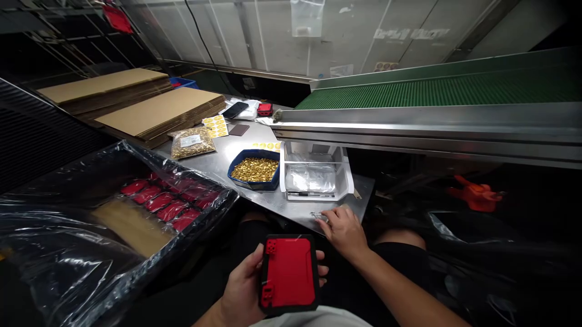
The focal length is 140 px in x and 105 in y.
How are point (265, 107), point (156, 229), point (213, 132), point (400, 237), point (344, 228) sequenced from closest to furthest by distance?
1. point (344, 228)
2. point (400, 237)
3. point (156, 229)
4. point (213, 132)
5. point (265, 107)

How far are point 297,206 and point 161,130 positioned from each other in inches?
28.75

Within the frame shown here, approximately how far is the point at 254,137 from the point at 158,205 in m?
0.513

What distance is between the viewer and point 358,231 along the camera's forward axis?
308 millimetres

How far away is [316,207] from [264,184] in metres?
0.187

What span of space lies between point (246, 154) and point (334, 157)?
0.329m

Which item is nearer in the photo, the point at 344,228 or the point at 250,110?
the point at 344,228

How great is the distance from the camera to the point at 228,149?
0.623 m

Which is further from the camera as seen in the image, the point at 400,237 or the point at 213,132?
the point at 213,132

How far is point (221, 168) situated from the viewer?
0.553 metres

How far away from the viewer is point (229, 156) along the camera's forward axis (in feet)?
1.941

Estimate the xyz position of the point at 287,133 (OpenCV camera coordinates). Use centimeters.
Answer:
(-0.4, -12.5, 45.3)

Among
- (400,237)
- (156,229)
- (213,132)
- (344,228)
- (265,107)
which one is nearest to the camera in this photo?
(344,228)

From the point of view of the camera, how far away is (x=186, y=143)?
599 mm

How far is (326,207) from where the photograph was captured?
0.436 metres

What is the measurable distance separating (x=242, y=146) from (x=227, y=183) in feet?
0.798

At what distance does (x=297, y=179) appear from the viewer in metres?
0.470

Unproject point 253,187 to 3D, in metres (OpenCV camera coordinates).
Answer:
(-0.112, 0.104, 0.454)

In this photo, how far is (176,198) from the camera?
0.565 metres

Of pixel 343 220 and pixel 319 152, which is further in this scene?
pixel 319 152

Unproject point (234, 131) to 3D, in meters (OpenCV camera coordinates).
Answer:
(-0.267, -0.208, 0.697)

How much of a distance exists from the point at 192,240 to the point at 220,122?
647mm

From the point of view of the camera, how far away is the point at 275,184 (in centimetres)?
43.7
